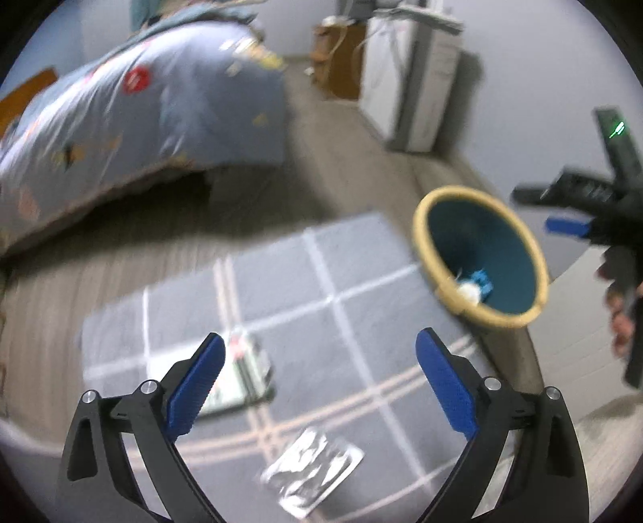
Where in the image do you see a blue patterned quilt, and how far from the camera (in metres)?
(140, 104), 0.358 metres

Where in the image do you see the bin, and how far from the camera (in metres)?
(426, 225), 0.321 metres

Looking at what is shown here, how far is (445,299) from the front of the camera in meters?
0.272

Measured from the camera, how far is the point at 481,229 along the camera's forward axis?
410mm

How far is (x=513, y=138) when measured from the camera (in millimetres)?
546

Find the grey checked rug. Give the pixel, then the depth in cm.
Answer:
(353, 273), 31.2 cm

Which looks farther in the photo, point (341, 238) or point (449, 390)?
point (341, 238)

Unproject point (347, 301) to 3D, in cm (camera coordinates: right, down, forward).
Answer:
(3.0, 4.2, 29.3)

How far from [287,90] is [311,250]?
5.193 ft

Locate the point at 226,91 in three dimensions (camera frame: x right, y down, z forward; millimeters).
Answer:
(-200, -366, 398)

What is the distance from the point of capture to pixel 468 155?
78.7 centimetres

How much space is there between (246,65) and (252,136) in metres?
0.173

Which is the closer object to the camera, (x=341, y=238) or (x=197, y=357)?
(x=197, y=357)

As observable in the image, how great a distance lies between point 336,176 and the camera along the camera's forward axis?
2.605 ft

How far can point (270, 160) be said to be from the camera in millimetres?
563

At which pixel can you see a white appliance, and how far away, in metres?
(410, 80), 0.655 metres

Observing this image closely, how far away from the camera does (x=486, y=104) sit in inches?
23.44

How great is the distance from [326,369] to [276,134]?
1.655 ft

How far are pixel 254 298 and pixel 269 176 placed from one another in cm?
52.7

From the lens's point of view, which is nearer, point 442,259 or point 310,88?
point 442,259

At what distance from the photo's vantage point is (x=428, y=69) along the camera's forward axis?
2.007ft

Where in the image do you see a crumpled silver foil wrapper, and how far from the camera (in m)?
(315, 470), 0.179 m
